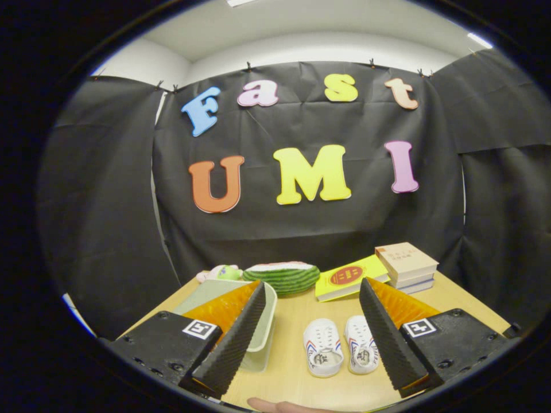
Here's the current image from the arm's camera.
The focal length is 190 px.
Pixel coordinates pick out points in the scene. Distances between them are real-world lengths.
From point (317, 135) to point (210, 100) it is 759 mm.
Out of point (195, 118) and point (377, 244), the one further from the camera is point (195, 118).
In this image, the depth of point (438, 212) is roughly 723 mm.
